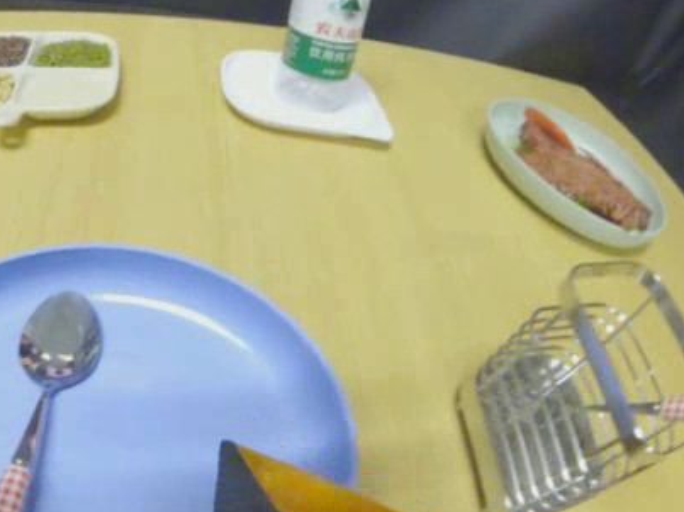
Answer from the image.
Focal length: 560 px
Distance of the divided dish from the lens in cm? 35.8
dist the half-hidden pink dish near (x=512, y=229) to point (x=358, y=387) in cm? No half-hidden pink dish visible.
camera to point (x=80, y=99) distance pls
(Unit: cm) 35.7
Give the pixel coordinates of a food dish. (x=576, y=177)
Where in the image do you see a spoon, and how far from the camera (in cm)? (x=24, y=456), 17.7 centimetres
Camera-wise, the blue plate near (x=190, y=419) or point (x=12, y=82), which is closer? blue plate near (x=190, y=419)
